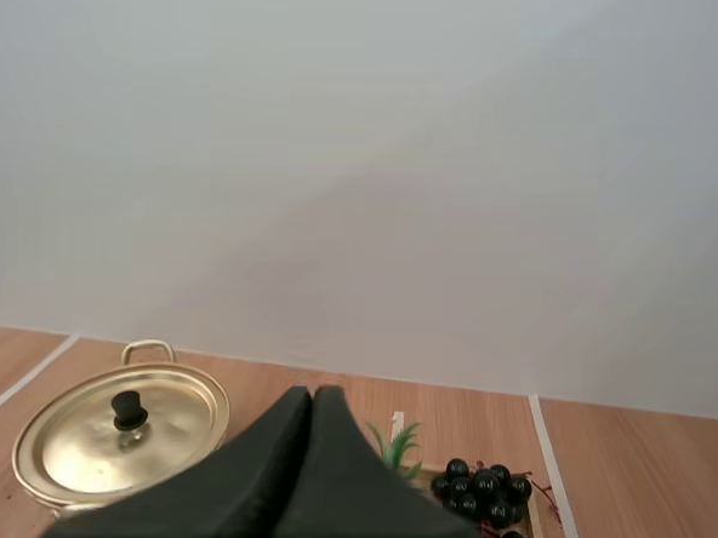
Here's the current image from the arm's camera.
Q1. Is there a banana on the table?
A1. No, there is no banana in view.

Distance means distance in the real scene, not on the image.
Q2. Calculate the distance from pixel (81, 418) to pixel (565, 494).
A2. 45.7 centimeters.

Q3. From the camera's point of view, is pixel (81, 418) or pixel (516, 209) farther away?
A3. Pixel (516, 209).

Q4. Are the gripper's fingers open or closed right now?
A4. They look closed.

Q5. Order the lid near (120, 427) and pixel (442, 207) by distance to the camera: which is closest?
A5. The lid near (120, 427).

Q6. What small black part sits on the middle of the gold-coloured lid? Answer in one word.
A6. Knob

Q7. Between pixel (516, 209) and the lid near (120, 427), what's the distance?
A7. 42.1 centimeters.

